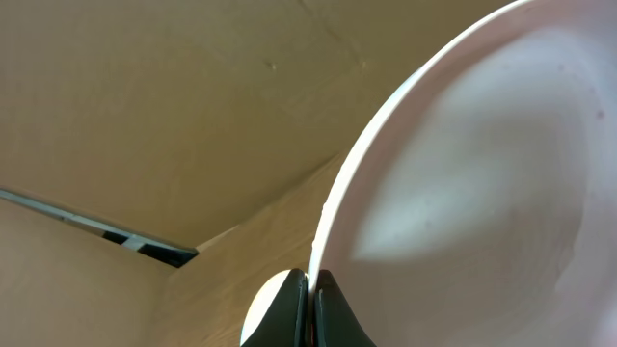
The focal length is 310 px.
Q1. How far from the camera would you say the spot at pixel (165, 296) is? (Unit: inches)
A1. 36.0 inches.

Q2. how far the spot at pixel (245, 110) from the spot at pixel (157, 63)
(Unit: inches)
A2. 6.1 inches.

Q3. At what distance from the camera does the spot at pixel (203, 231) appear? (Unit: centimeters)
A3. 84.8 centimeters.

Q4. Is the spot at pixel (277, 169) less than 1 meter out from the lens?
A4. Yes.

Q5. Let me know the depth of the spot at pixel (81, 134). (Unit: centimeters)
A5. 58.1 centimeters.

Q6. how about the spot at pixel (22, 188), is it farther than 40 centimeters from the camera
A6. Yes.

